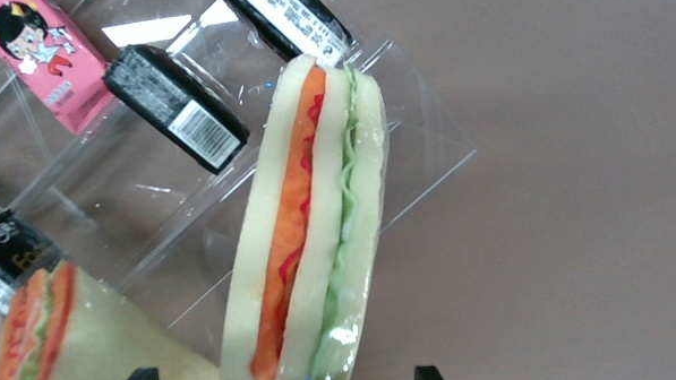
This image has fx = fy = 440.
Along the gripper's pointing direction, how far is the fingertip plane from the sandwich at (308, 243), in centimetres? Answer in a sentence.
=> Along the tool axis, the sandwich at (308, 243) sits beyond the tool tip by 1.6 centimetres.
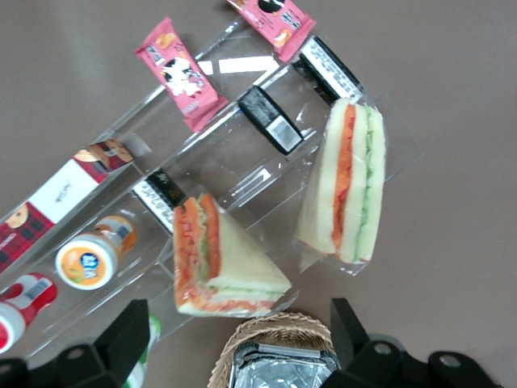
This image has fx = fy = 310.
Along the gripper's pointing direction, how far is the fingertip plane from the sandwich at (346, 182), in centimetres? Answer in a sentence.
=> Along the tool axis, the sandwich at (346, 182) sits beyond the tool tip by 10.1 centimetres.
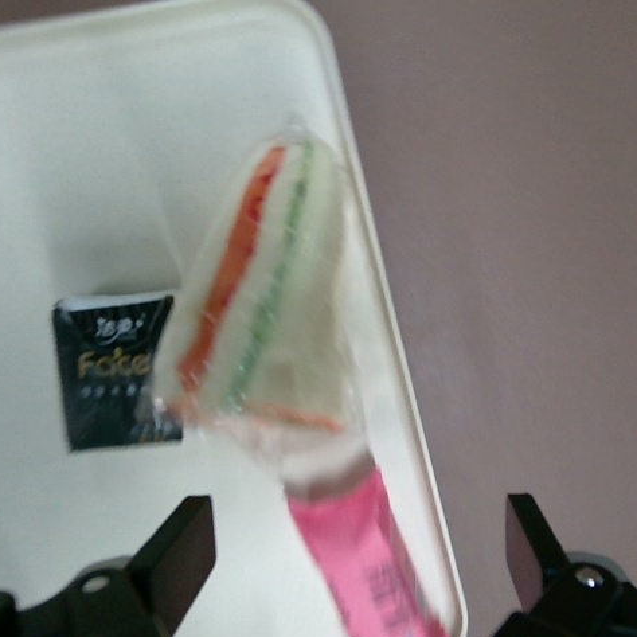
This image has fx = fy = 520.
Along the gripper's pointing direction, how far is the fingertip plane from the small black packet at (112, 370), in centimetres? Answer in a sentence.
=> Along the tool axis, the small black packet at (112, 370) sits beyond the tool tip by 8.9 centimetres.
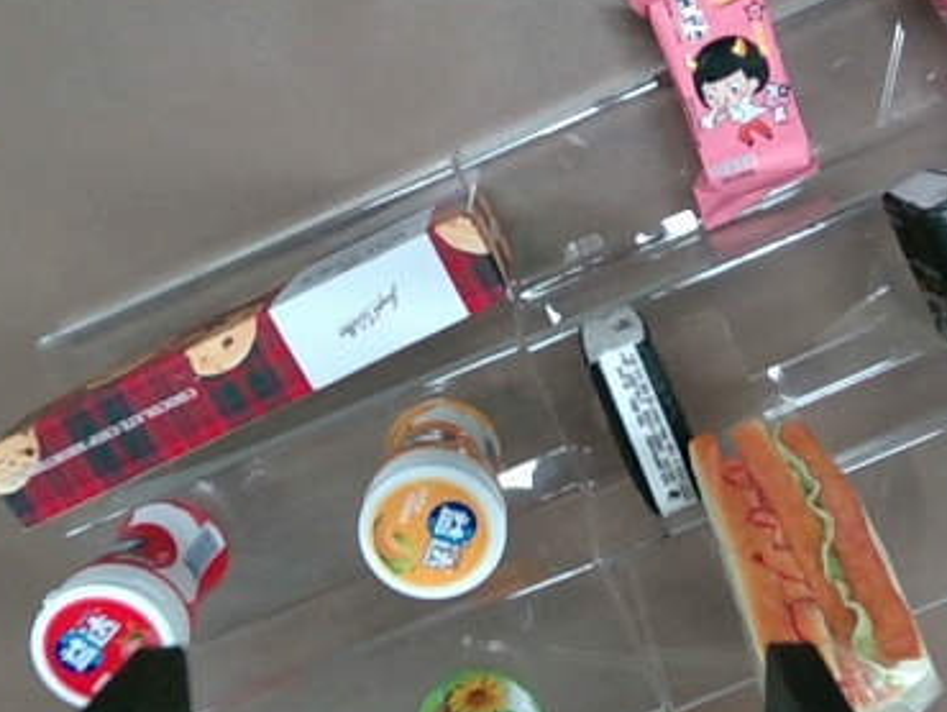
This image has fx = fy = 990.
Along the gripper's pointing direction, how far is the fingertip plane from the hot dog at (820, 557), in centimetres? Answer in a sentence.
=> Along the tool axis, the hot dog at (820, 557) sits beyond the tool tip by 16.3 centimetres.
